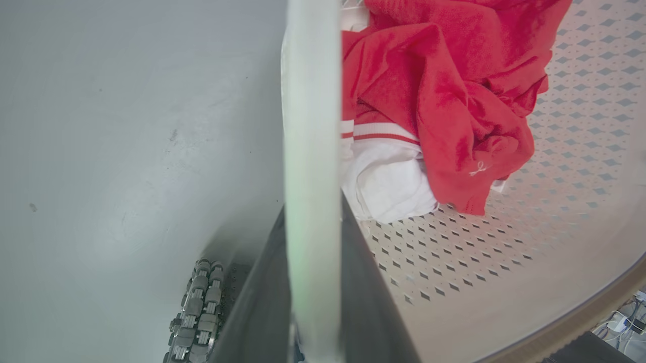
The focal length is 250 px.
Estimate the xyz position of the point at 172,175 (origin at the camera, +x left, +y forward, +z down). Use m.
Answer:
(0.248, 0.405, 0.002)

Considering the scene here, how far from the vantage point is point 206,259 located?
1.462ft

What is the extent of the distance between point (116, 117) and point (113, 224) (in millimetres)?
177

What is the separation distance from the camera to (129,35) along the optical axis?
13.46 inches

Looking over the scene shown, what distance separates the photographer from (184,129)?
0.39 m

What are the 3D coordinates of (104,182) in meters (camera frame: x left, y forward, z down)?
(0.347, 0.381, 0.013)

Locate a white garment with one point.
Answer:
(388, 186)

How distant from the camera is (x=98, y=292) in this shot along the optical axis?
42.0cm

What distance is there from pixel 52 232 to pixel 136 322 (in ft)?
0.72

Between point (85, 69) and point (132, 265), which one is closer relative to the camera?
point (85, 69)

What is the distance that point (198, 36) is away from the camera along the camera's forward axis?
36.4cm

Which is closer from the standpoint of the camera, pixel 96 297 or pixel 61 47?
pixel 61 47

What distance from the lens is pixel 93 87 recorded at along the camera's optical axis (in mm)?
347

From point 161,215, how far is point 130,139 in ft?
0.43

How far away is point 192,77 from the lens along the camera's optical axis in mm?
375

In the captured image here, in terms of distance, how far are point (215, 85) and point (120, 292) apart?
405mm

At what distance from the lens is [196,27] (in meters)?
0.36
